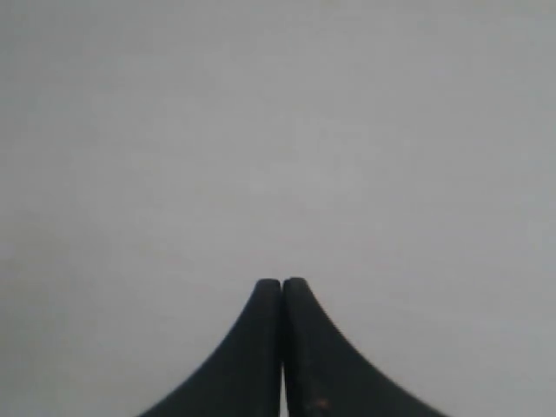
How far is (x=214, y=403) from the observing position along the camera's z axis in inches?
2.49

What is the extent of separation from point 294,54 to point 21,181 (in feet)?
0.69

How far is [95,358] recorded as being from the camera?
0.26 meters

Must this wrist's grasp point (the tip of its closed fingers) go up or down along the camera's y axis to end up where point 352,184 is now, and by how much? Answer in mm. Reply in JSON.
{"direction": "up", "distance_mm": 38}

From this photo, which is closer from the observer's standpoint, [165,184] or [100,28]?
[165,184]

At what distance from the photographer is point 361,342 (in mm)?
244

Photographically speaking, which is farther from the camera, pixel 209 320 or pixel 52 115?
pixel 52 115

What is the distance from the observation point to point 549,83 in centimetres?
27.7

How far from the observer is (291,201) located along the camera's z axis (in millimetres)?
274

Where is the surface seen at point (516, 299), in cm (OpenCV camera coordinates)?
(13.4, 6.0, 24.2)

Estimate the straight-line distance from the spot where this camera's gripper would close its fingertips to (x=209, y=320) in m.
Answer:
0.15

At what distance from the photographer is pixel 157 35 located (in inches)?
12.60

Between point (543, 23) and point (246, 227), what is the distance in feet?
0.79

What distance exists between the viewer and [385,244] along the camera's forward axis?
0.26 m

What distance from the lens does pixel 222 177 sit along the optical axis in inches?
11.16

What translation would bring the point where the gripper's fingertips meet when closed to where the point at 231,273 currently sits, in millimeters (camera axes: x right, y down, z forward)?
(-29, 17, 145)

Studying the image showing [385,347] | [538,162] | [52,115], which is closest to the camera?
[385,347]

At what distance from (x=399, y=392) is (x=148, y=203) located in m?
0.24

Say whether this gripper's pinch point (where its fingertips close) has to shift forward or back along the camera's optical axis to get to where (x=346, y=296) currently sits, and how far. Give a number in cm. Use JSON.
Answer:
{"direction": "forward", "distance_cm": 13.3}

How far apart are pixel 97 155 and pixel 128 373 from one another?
5.65 inches

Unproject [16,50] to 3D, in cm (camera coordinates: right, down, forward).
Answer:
(-19.8, -10.7, 32.9)

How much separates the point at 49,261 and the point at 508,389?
281mm

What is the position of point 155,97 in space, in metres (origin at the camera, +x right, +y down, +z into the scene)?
(-0.086, -0.067, 0.306)

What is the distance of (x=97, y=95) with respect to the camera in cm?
31.1

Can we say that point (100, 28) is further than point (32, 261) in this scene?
Yes

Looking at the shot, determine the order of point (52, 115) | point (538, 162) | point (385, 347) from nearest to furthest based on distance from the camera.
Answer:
point (385, 347), point (538, 162), point (52, 115)

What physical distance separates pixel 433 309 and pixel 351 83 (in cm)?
15.4
